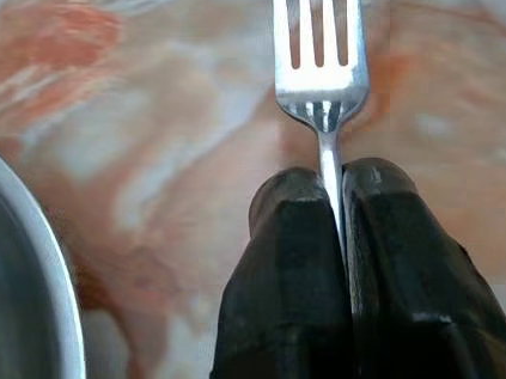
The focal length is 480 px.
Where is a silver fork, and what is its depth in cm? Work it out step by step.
Pixel: (321, 96)
Endpoints: (277, 96), (369, 87)
Size in pixels = √((369 − 277)² + (96 − 87)²) = 92 px
Real size ≈ 2.4 cm
Depth = focal length × real size / size in pixels = 480 × 2.4 / 92 = 12.5 cm
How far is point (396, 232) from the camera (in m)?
0.07
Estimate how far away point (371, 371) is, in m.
0.07
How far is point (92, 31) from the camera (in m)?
0.20
